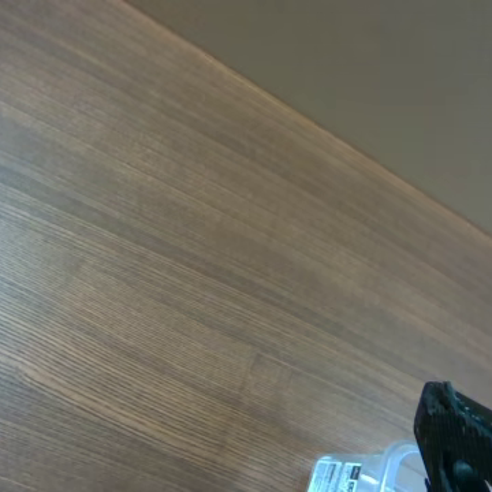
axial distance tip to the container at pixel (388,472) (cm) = 11.5
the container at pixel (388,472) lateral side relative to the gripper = right
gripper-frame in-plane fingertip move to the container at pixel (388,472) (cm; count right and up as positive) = 11.5, -17.6
